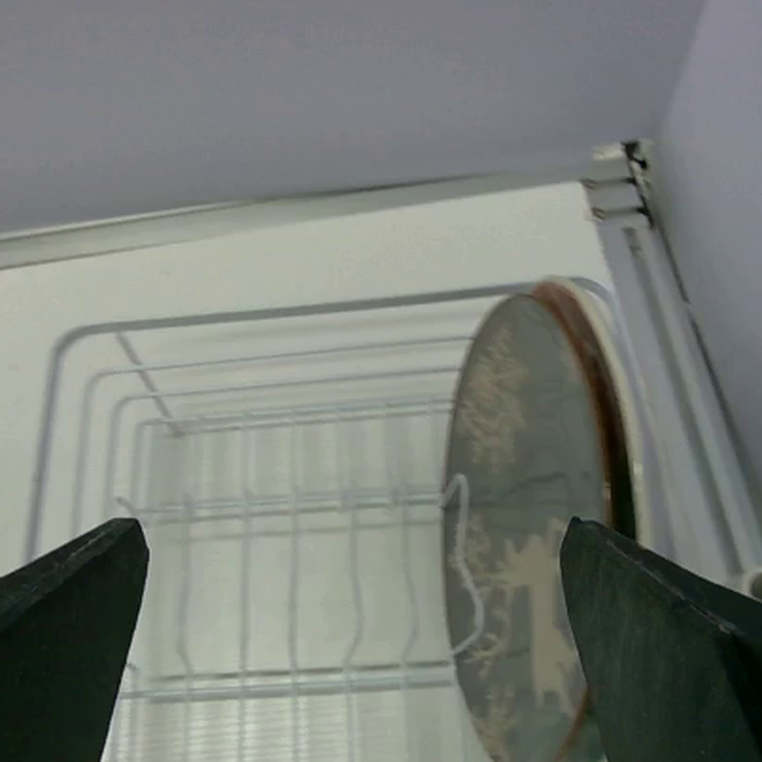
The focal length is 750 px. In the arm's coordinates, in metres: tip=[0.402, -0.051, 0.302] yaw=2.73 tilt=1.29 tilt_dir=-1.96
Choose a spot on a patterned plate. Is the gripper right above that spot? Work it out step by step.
Patterned plate: at (517, 547)
Going straight down, the gripper lands at: (401, 692)
Offset right in the picture ≈ 0.059 m
Offset up in the picture ≈ 0.054 m
Picture right, in the arm's axes = (cos(yaw), sin(yaw)) = (cos(2.73), sin(2.73)) = (-0.916, 0.400)
Picture up, in the arm's axes = (-sin(yaw), cos(yaw)) = (-0.400, -0.916)
Move = offset right × picture right + offset up × picture up = 0.059 × (-0.916, 0.400) + 0.054 × (-0.400, -0.916) = (-0.076, -0.026) m
Target = tip + move = (0.402, -0.051) + (-0.076, -0.026) = (0.326, -0.077) m
Distance to move = √((-0.076)² + (-0.026)²) = 0.080 m
Lined up (within 0.02 m)? 0.080 ≥ 0.02, so no
